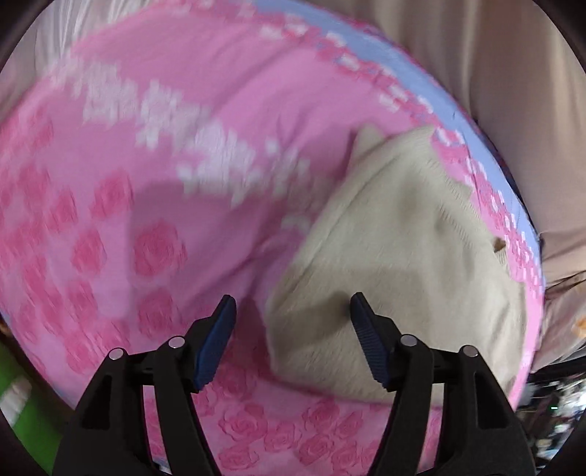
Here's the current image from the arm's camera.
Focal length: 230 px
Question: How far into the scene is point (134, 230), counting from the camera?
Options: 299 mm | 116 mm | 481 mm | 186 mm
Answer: 116 mm

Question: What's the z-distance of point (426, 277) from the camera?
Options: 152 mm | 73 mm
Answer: 152 mm

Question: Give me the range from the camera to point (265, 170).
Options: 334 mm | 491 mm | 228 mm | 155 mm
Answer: 155 mm

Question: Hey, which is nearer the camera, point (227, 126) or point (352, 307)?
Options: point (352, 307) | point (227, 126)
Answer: point (352, 307)

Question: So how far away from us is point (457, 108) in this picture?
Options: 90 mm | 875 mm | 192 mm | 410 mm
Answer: 410 mm

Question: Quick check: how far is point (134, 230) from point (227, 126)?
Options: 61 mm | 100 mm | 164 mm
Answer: 100 mm

